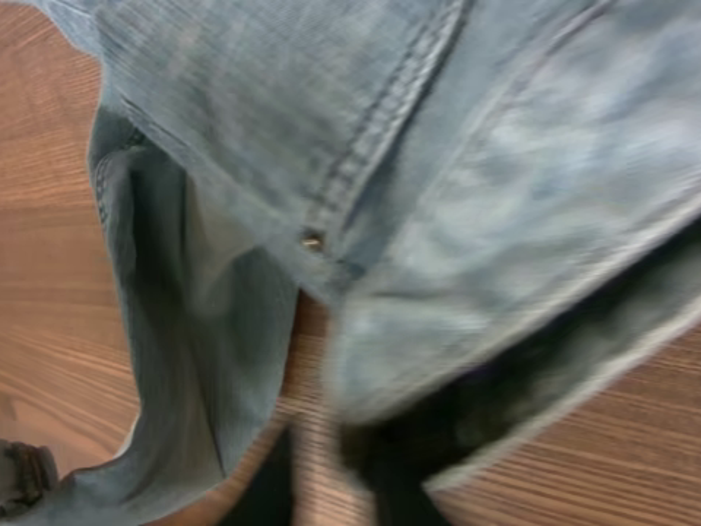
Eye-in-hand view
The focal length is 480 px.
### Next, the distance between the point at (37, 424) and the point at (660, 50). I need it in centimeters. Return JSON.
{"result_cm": 66.2}

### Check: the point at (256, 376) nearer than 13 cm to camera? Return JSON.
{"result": false}

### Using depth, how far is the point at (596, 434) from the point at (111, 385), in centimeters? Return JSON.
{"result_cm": 37.4}

